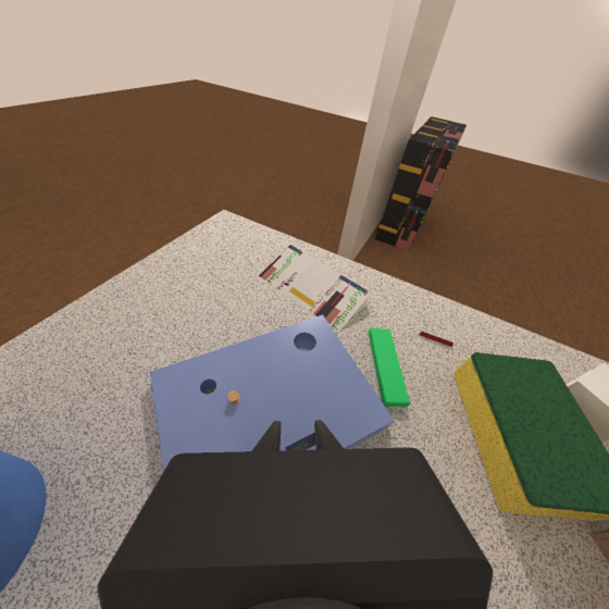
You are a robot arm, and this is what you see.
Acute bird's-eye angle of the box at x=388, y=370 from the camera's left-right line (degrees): 90 deg
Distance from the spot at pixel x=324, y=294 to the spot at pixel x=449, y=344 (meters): 0.128 m
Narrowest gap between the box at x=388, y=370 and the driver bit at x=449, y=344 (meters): 0.031 m
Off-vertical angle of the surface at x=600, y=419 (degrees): 0 deg
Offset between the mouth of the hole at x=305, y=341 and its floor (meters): 0.010 m
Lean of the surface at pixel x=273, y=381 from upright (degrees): 90 deg
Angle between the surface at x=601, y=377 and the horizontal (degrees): 0 deg
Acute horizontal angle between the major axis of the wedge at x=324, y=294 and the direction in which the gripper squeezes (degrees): 42 deg
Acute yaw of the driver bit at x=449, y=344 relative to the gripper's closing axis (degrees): 24 deg
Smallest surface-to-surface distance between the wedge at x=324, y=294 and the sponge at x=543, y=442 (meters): 0.099 m
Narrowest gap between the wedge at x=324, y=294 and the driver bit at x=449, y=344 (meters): 0.058 m
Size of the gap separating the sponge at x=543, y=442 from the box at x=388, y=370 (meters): 0.047 m
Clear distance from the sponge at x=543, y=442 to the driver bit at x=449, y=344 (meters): 0.026 m
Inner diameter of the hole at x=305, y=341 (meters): 0.019 m
